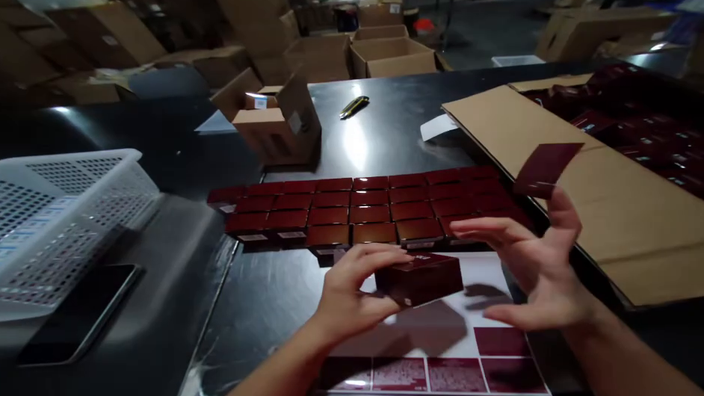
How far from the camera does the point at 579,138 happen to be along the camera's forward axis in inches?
15.02

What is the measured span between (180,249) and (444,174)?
0.61 meters

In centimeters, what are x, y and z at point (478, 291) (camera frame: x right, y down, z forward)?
(17.2, 16.9, 29.4)

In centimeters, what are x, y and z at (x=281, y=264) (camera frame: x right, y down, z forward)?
(-11.2, 14.2, 38.4)

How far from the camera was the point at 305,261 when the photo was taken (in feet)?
1.25

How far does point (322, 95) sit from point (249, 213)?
69.4cm

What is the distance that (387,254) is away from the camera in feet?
0.68

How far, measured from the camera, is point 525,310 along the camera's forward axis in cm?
14.3

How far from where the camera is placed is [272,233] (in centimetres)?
37.8

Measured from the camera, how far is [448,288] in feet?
0.67

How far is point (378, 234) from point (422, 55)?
199.2cm

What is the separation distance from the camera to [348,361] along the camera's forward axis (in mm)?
258

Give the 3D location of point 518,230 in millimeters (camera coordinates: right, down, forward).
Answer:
(145, 38, 188)

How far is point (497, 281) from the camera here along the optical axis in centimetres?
30.3

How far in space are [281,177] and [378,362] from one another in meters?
0.48

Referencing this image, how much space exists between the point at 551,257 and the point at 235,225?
0.41 m

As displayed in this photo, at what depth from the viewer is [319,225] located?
36.1 centimetres
